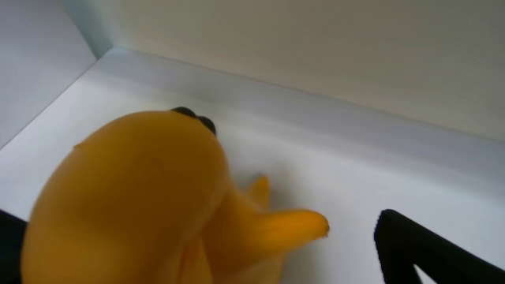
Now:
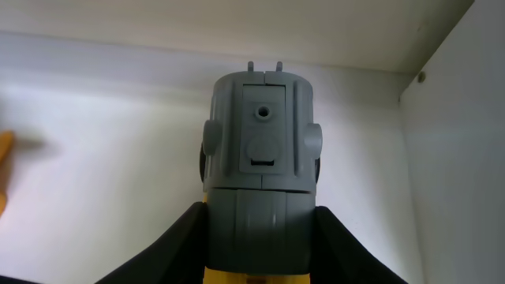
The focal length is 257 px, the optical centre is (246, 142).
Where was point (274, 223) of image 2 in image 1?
moved
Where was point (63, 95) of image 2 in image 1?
[305, 145]
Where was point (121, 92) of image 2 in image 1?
[367, 151]
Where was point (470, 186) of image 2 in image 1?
out of view
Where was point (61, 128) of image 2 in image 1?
[317, 183]
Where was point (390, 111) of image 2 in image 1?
out of view
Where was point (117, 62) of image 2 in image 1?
[351, 116]
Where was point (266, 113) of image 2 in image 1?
out of view
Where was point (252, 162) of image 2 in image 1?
moved
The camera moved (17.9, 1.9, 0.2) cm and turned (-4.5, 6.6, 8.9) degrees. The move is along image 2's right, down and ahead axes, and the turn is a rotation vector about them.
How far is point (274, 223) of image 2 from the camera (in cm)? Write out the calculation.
Same point in image 1: it moved, so can't triangulate
Depth by eye: about 8.2 cm
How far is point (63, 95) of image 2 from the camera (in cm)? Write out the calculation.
Same point in image 1: (305, 145)
Lens distortion: small
With the camera's turn undone = (305, 145) rotated by (4.5, -6.6, -8.9) degrees = (273, 118)
Disparity in x = 273 - 63 = 210 px
Pixels from centre = 273 - 246 = 27 px
Depth = (focal length * move right - pixels from centre * move ahead) / disparity = (257 * 17.9 - 27 * 0.2) / 210 = (4600.3 - 5.4) / 210 = 4594.9 / 210 = 21.9 cm
